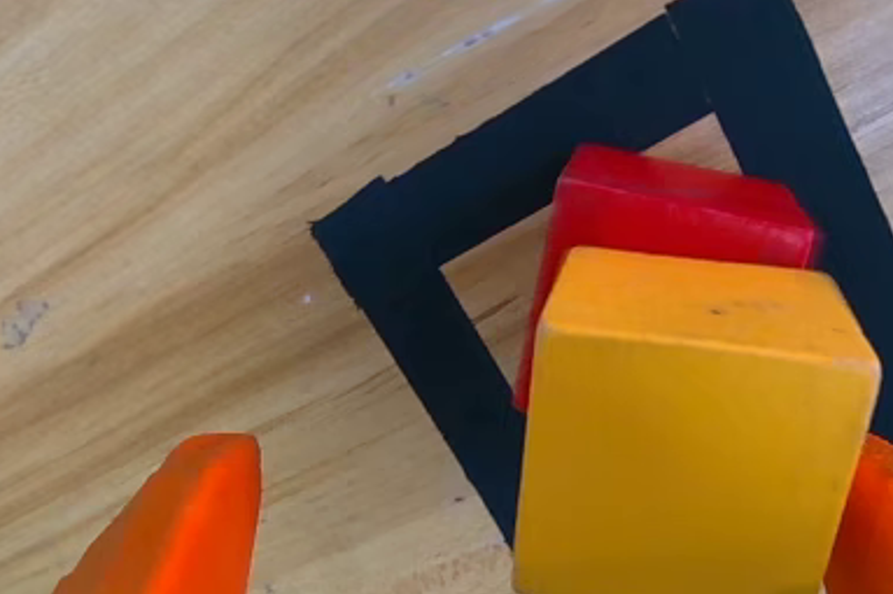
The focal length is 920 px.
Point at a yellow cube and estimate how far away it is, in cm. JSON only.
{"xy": [707, 392], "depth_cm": 11.0}
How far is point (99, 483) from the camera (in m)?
0.279
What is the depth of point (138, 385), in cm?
27.3
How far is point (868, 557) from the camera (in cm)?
12.5
